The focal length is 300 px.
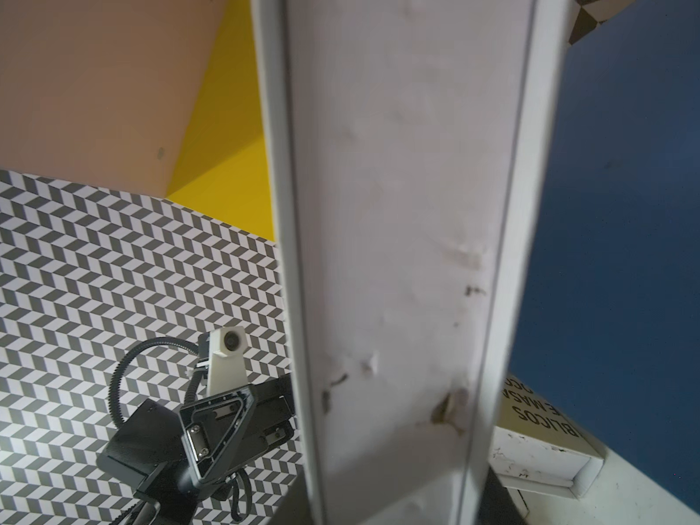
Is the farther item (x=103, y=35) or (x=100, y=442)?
(x=100, y=442)

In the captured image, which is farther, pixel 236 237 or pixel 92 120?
pixel 236 237

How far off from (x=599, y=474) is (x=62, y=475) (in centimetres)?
86.1

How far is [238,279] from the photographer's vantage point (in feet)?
2.188

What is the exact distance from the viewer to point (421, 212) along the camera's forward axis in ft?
0.151

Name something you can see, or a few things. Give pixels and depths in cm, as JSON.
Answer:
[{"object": "white book", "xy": [399, 226], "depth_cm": 4.6}]

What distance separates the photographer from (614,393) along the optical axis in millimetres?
102

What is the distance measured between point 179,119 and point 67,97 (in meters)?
0.108

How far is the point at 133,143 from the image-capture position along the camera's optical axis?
23.0 centimetres

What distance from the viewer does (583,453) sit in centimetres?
21.4

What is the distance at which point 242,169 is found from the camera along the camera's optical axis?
11.84 inches

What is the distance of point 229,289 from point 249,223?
402mm

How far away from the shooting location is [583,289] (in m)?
0.126

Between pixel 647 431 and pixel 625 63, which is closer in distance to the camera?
pixel 647 431

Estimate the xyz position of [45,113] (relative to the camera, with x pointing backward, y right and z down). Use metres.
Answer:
(-0.163, -0.158, -0.072)

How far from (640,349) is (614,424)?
2.6 cm

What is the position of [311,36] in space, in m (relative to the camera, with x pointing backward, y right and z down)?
(-0.041, -0.005, -0.029)

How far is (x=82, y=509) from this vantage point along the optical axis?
594 mm
